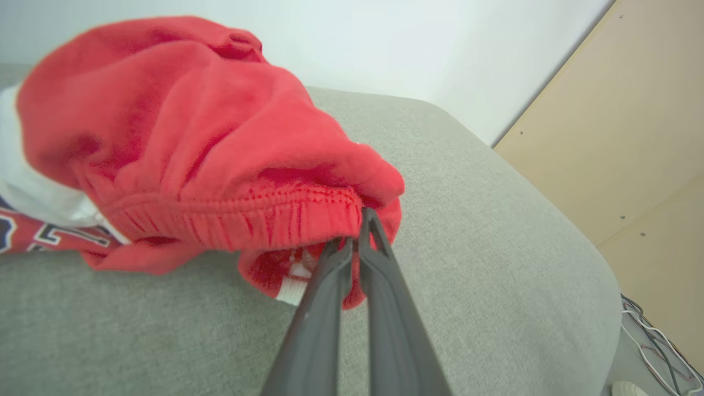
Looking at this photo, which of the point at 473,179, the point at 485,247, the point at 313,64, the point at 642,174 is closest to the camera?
the point at 485,247

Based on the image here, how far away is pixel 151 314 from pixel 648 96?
4.016ft

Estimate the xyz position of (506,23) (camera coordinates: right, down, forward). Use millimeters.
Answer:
(398, -498, 701)

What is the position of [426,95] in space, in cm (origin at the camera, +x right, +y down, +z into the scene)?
(19.6, -32.0, 74.6)

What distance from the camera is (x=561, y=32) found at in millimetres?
846

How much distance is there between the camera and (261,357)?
13.3 centimetres

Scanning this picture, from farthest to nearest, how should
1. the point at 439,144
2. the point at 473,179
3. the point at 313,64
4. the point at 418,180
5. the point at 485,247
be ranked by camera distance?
the point at 313,64
the point at 439,144
the point at 473,179
the point at 418,180
the point at 485,247

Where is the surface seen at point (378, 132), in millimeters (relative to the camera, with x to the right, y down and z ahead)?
(31, -107, 369)

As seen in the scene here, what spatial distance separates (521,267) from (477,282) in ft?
0.274

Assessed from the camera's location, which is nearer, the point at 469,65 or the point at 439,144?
the point at 439,144

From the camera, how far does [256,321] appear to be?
0.142m

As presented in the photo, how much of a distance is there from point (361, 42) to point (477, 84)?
0.463m

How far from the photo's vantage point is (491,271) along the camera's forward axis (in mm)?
264

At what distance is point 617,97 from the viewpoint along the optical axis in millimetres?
842

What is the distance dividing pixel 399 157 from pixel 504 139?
101.3 cm

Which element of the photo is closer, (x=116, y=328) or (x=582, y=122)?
(x=116, y=328)

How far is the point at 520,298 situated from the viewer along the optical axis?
0.258m

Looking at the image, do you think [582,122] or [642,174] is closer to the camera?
[642,174]

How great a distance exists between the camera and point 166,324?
124 mm

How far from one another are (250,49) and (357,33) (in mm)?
467

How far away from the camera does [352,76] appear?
1.941 ft

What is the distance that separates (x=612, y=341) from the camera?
0.899 ft

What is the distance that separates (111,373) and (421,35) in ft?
2.382
